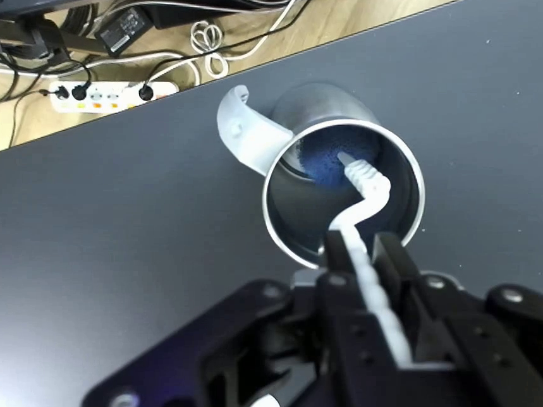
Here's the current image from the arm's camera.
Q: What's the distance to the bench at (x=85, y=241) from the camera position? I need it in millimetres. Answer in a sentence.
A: In this image, the depth of the bench at (x=85, y=241) is roughly 505 millimetres.
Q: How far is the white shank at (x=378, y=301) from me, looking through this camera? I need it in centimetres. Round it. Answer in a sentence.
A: Along the camera's viewing axis, the white shank at (x=378, y=301) is 13 centimetres out.
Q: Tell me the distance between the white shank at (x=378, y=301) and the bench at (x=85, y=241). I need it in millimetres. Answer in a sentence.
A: The real-world distance between the white shank at (x=378, y=301) and the bench at (x=85, y=241) is approximately 440 millimetres.
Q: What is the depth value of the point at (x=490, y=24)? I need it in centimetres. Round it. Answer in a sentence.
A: The point at (x=490, y=24) lies at roughly 43 centimetres from the camera.
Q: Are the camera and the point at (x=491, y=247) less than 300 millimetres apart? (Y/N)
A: N
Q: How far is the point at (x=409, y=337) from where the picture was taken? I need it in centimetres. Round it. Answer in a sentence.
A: Along the camera's viewing axis, the point at (x=409, y=337) is 13 centimetres out.
